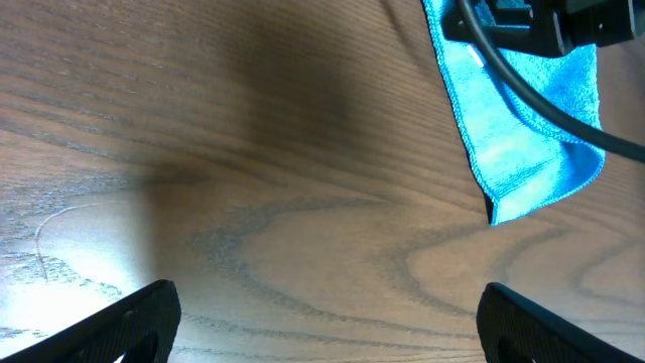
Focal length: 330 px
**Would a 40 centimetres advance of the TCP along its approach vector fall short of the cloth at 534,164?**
No

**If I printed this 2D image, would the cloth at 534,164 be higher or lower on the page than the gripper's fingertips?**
Higher

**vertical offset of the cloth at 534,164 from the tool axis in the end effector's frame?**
3.0 centimetres down

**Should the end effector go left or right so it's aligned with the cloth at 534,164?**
Right

